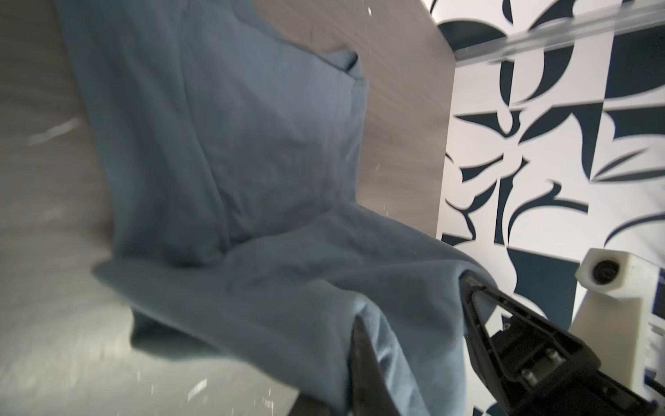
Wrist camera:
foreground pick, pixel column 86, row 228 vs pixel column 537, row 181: Pixel column 86, row 228.
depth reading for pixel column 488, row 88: 62.5 centimeters.
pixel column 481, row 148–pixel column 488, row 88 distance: 15.0 centimeters.
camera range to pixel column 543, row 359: 14.7 centimeters.
